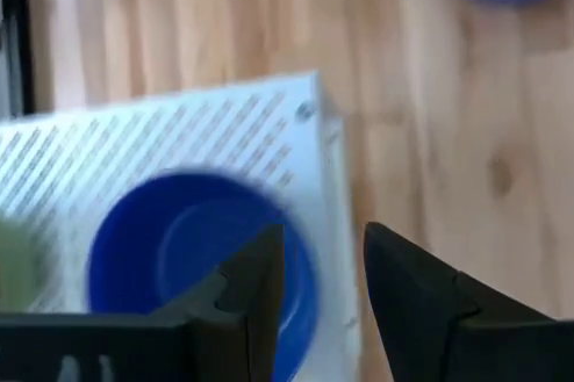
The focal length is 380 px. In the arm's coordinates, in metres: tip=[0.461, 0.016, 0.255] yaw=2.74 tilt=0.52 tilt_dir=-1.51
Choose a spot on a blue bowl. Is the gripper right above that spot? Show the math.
Blue bowl: at (192, 256)
Going straight down, the gripper lands at: (376, 227)
Error right in the image: about -0.099 m
Error up in the image: about -0.014 m
Image right, in the arm's axes = (cos(yaw), sin(yaw)) = (cos(2.74), sin(2.74)) = (-0.920, 0.391)
Image up, in the arm's axes = (-sin(yaw), cos(yaw)) = (-0.391, -0.920)
Move = error right * image right + error up * image up = -0.099 * (-0.920, 0.391) + (-0.014) * (-0.391, -0.920) = (0.097, -0.026) m
Goal = tip + move = (0.461, 0.016) + (0.097, -0.026) = (0.558, -0.010) m
Distance to move = sqrt(0.097^2 + (-0.026)^2) = 0.100 m
Lined up (within 0.02 m)? 0.100 >= 0.02, so no
